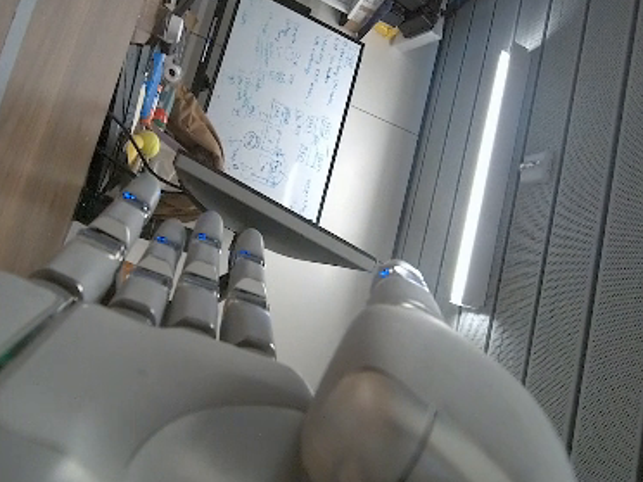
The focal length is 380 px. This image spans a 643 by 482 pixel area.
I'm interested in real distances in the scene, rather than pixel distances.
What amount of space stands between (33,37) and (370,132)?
2507 mm

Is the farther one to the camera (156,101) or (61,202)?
(156,101)

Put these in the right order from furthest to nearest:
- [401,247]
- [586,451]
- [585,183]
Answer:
[401,247]
[585,183]
[586,451]

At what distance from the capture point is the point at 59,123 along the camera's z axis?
12.39 inches

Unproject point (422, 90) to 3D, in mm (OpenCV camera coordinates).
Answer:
(680, -974, 2799)

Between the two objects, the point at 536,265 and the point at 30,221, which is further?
the point at 536,265

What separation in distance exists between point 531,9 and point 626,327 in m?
1.588

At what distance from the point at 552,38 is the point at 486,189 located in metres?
0.745

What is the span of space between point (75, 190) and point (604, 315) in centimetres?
169.9

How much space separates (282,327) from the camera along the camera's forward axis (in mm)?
2433

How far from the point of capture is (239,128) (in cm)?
200.4

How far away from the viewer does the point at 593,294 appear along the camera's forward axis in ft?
5.107

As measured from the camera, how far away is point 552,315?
1.673 metres

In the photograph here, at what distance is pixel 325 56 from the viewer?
2.247 metres

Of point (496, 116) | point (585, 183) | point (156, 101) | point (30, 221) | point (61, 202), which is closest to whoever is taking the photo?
point (30, 221)

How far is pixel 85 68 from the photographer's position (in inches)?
13.36

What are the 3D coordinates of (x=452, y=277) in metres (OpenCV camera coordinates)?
(0.670, 0.177, 2.161)

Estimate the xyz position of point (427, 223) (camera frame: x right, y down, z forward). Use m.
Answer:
(0.621, -0.099, 2.442)

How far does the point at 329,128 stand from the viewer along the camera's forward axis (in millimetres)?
2219

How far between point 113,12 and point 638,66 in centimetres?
192.3

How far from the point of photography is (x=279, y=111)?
82.86 inches

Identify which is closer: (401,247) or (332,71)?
(332,71)

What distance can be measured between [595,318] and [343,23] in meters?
1.955
